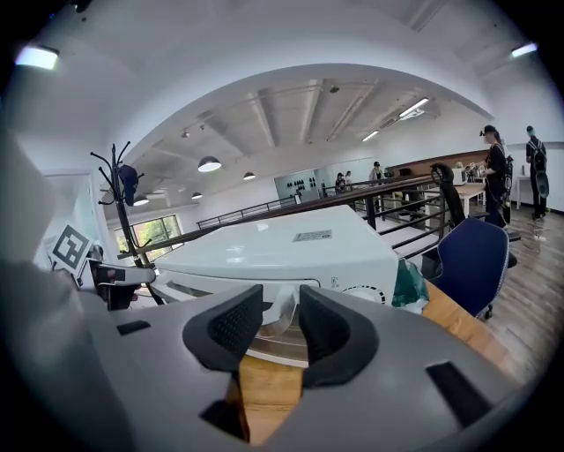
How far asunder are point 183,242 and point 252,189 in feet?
16.93

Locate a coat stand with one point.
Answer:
[122, 211]

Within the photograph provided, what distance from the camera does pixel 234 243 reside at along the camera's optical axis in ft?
0.71

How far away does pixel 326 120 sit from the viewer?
3964 millimetres

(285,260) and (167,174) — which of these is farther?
(167,174)

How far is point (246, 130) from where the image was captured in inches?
151.45

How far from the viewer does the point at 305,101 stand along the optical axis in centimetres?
304.7

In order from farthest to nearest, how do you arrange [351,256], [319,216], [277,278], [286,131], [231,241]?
1. [286,131]
2. [319,216]
3. [231,241]
4. [277,278]
5. [351,256]

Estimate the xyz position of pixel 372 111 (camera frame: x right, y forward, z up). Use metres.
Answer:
(2.919, 3.133, 3.585)

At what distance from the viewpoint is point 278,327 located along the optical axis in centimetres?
10.1

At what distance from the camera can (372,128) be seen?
3.97m

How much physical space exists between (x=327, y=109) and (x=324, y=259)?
16.241 ft

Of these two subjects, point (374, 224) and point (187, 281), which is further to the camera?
point (374, 224)

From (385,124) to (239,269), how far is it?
583.8cm

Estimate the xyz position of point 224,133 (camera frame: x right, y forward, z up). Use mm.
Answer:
(-1864, 3585, 2770)

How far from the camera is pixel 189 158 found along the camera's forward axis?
157.33 inches

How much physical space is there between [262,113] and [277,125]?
3.475 ft

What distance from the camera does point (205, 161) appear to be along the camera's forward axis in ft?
7.86
